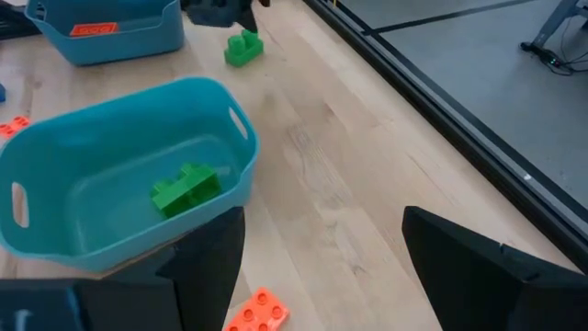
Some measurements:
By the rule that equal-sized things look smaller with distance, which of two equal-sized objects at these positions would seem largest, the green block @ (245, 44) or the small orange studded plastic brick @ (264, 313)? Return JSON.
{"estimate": "the small orange studded plastic brick"}
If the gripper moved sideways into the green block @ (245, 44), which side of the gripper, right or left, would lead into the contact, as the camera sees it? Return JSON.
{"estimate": "left"}
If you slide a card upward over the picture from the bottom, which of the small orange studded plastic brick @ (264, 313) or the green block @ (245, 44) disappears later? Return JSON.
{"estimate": "the green block"}
